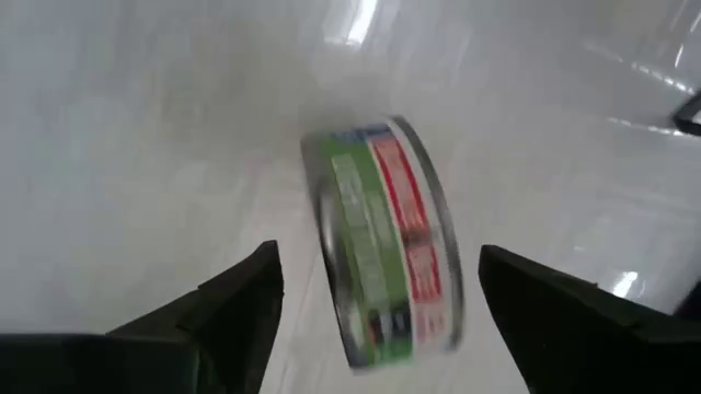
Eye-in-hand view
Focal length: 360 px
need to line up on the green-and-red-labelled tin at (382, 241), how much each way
Aiming the tool tip at the green-and-red-labelled tin at (382, 241) without moving forward requires 0.4 centimetres to the left and 1.5 centimetres up.
